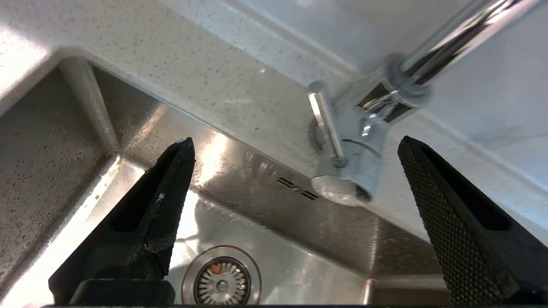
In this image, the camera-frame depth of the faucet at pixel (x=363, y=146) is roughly 20 centimeters.
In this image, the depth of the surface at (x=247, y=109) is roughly 26 centimeters.
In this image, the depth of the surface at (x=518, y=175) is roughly 28 centimeters.
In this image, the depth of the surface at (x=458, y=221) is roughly 8 centimeters.
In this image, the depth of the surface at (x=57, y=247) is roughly 36 centimeters.
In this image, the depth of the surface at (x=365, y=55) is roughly 26 centimeters.
